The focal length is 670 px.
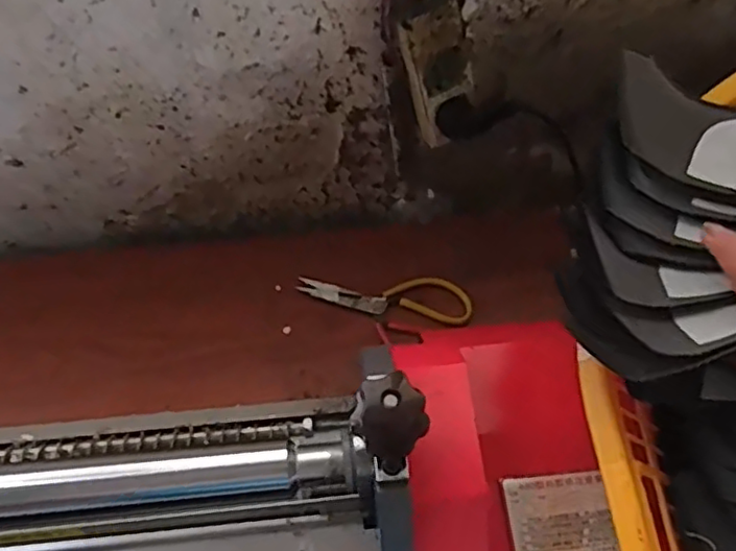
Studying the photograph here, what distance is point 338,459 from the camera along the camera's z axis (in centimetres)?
45.1

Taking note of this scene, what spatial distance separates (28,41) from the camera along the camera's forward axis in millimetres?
610

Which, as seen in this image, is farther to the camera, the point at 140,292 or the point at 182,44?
the point at 140,292

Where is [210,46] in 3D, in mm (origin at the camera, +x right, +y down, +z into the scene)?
(-139, -198, 638)

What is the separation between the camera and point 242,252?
817 millimetres

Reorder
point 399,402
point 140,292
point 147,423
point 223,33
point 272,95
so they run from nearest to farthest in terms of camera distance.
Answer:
point 399,402
point 147,423
point 223,33
point 272,95
point 140,292

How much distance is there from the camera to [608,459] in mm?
413

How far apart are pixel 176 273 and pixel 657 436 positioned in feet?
1.818

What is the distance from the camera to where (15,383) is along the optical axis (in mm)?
725

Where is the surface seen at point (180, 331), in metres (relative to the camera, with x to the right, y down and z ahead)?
(-0.212, 0.068, 0.763)

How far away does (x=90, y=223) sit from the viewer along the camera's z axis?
32.41 inches

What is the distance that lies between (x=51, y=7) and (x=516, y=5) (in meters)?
0.397

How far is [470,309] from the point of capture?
2.506ft

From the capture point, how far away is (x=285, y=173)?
0.793 meters

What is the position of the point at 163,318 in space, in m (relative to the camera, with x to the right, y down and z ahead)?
(-0.231, 0.055, 0.770)

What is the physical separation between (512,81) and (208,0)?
0.303m

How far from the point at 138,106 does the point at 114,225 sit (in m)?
0.194

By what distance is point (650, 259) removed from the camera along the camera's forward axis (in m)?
0.457

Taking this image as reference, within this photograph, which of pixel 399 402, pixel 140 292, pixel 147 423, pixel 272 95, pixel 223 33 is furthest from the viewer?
pixel 140 292

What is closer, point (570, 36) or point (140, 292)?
point (570, 36)

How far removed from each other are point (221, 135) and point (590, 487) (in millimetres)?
507

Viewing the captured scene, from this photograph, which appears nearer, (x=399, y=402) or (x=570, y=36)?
(x=399, y=402)

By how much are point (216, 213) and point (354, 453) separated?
1.517 ft
